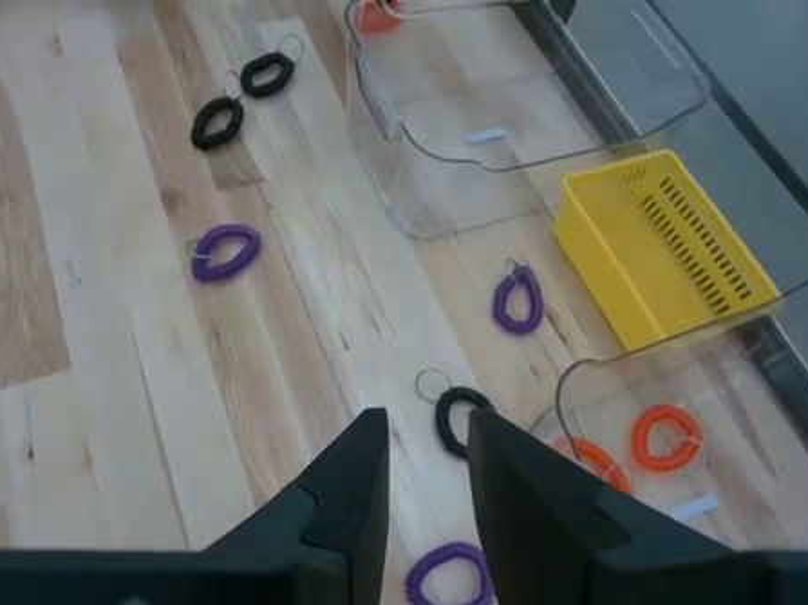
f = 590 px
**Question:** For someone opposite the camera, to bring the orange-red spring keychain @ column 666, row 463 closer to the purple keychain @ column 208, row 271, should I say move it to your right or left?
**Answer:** right

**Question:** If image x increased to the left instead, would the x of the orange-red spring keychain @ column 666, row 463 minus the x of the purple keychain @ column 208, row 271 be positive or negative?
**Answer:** negative

